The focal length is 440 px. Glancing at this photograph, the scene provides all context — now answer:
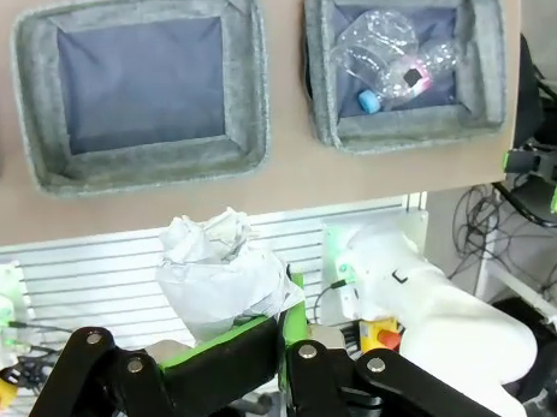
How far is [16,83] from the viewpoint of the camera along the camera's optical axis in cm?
39.9

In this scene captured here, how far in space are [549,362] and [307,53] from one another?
88.66 inches

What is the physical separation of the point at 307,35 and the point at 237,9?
0.098 meters

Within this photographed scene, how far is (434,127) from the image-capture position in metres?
0.635

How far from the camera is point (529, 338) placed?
0.583 meters

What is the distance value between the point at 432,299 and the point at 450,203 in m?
1.391

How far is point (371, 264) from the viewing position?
2.611 ft

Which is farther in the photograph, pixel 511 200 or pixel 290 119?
pixel 511 200

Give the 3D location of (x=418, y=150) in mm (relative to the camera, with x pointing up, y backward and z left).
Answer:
(91, -672, -224)

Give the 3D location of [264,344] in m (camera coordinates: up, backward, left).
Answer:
(-0.042, -0.130, 0.004)

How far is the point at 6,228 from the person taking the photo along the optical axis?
533mm

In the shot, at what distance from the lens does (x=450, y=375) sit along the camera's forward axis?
52.0 cm

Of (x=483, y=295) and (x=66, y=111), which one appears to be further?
(x=483, y=295)

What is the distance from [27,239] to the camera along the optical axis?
0.548 meters

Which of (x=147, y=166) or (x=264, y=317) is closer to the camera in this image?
(x=264, y=317)

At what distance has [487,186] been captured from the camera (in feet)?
6.361

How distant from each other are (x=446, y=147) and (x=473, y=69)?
0.461 ft
